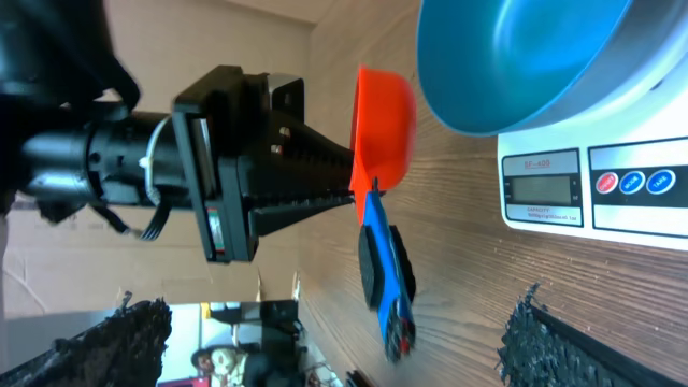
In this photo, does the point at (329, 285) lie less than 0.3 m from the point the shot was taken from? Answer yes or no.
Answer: No
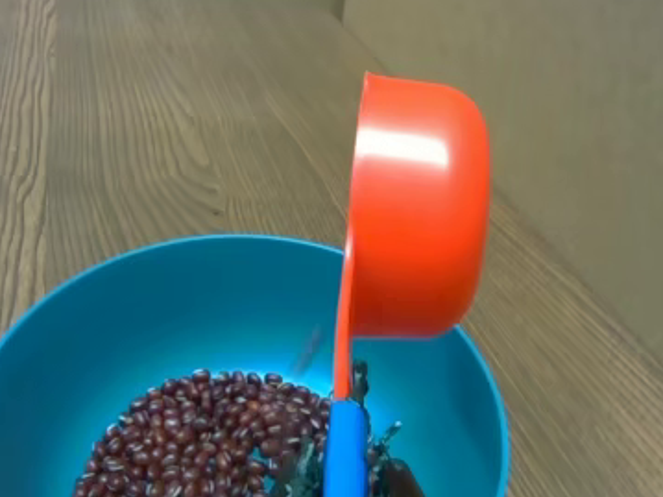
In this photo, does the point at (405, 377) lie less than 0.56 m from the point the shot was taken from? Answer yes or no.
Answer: Yes
